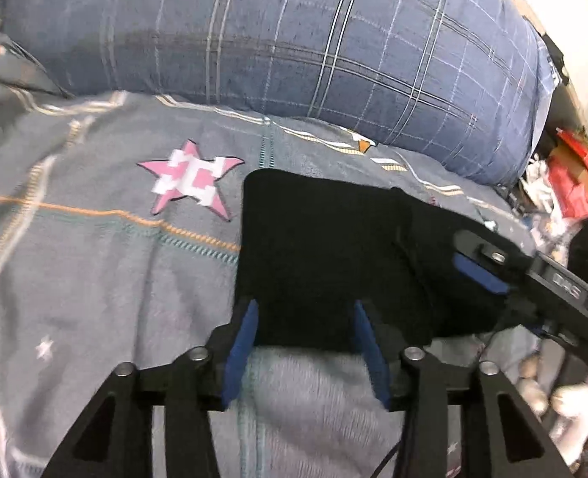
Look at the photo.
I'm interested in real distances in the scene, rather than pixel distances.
range point <122, 150> to point <473, 103>:
56.2 centimeters.
shallower of point <189, 104> and point <171, 132>:
Point <171, 132>.
distance point <363, 60> to point <298, 436>:
43.1 centimeters.
viewer distance to point <473, 103>:
35.8 centimeters.
more remote of point <281, 424> and point <363, 60>:
Point <363, 60>.
depth of point <122, 150>:
20.2 centimeters.
